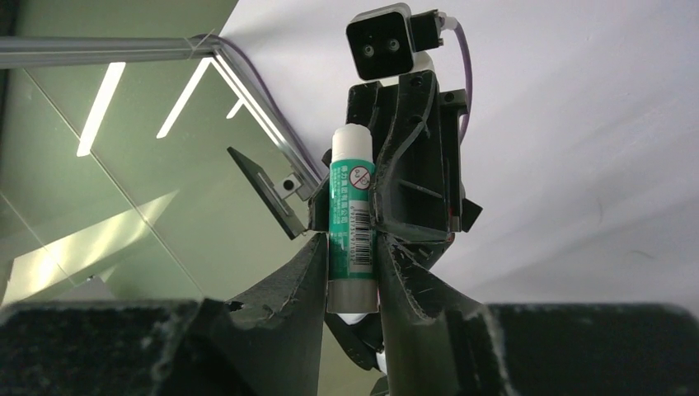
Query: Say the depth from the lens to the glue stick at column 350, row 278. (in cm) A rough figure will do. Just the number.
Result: 13
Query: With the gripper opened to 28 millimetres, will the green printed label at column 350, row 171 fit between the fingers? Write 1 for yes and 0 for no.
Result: 1
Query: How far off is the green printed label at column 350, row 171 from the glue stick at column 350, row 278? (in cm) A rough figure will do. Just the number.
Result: 4
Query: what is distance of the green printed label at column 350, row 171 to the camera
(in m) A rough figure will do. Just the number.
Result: 0.14
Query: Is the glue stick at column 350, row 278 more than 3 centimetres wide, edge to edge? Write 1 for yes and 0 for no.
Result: 0
